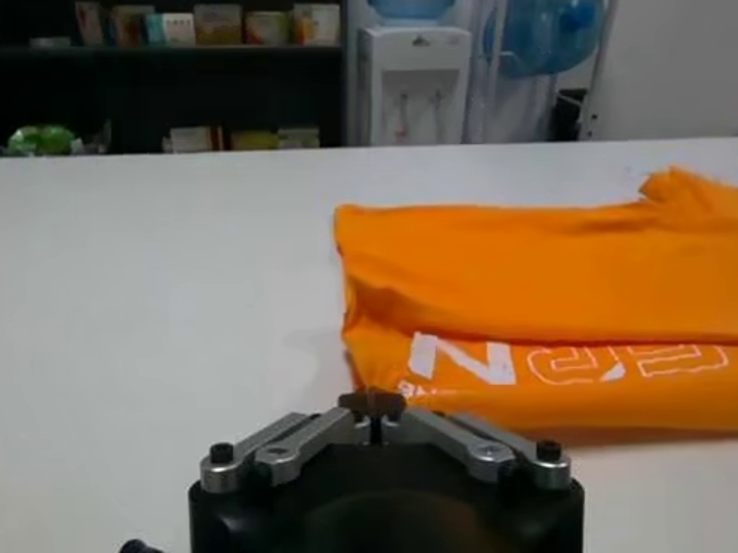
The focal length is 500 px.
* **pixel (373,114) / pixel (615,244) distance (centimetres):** 118.6
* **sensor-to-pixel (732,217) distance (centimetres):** 47.0
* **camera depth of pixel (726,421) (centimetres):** 25.5
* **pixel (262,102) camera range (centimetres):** 176.8
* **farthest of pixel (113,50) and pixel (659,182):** pixel (113,50)
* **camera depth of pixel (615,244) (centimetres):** 43.4
